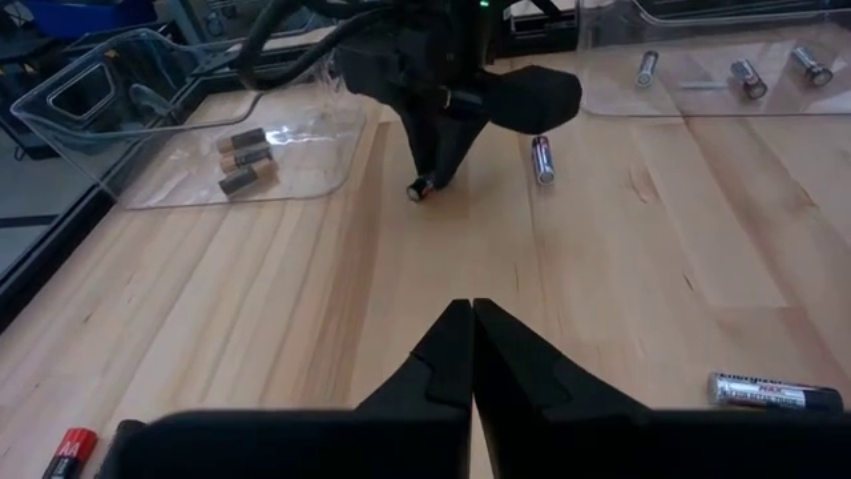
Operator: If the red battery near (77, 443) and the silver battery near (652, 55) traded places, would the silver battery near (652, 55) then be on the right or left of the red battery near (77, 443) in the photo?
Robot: left
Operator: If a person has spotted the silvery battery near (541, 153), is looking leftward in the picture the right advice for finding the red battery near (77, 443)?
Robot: yes
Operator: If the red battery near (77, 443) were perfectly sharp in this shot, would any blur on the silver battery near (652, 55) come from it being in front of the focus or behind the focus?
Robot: behind the focus
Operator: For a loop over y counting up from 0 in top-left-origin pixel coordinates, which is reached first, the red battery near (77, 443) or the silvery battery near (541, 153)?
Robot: the silvery battery
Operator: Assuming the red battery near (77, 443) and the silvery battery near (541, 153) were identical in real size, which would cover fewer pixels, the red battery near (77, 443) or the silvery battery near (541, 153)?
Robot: the silvery battery
